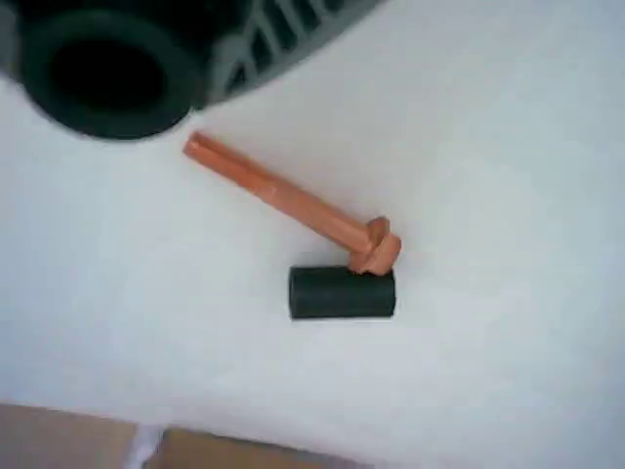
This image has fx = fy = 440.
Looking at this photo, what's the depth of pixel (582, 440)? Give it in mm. around 228 millimetres
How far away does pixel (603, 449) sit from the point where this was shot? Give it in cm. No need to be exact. around 23 centimetres
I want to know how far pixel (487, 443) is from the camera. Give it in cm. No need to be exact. around 23 centimetres
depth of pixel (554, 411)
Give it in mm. around 228 millimetres
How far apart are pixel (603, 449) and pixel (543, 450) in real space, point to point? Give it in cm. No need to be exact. around 3 centimetres
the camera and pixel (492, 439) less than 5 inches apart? no
